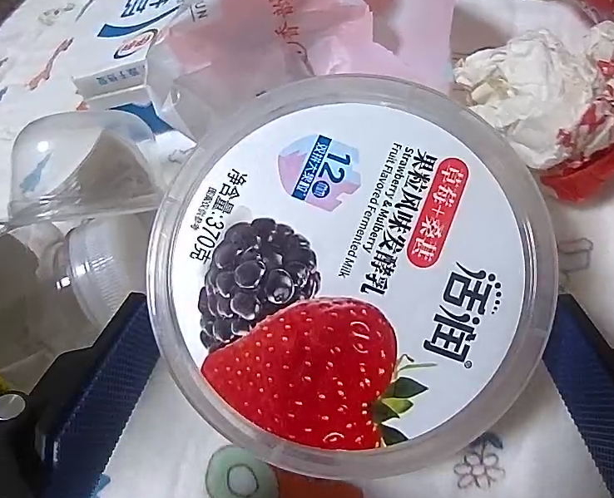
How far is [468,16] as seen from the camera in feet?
0.669

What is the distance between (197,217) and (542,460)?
0.336 feet

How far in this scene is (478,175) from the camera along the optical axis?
10.3cm

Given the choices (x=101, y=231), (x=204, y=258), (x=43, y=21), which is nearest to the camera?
(x=204, y=258)

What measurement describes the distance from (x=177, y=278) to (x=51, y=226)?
67 mm

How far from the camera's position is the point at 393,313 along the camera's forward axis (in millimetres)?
101

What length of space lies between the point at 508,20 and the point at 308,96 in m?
0.137

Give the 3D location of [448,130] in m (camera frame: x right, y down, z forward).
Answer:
(0.031, -0.025, 0.106)

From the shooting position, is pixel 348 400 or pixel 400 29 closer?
pixel 348 400

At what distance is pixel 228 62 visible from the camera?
0.160 m

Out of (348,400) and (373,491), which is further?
(373,491)

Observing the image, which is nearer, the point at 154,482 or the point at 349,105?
the point at 349,105

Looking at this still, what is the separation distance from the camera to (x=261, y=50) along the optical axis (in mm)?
169

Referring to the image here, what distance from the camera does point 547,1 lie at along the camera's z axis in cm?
19.4

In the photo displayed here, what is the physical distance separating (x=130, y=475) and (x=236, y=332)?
0.259 feet

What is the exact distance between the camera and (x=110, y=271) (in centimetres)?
13.5

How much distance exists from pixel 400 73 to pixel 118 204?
0.097 m

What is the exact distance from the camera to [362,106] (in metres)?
0.109

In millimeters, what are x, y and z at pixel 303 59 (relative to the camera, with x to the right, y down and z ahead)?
(-2, -68, 178)

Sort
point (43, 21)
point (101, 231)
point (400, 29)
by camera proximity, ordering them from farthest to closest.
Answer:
1. point (43, 21)
2. point (400, 29)
3. point (101, 231)

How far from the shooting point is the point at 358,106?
11.0 cm

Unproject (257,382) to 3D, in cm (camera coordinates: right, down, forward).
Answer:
(-1.0, 2.7, 10.2)

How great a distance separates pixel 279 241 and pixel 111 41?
155mm
